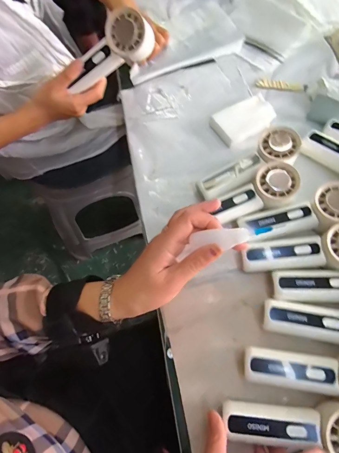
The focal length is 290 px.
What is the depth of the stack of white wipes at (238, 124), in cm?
47.3
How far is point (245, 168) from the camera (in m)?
0.40
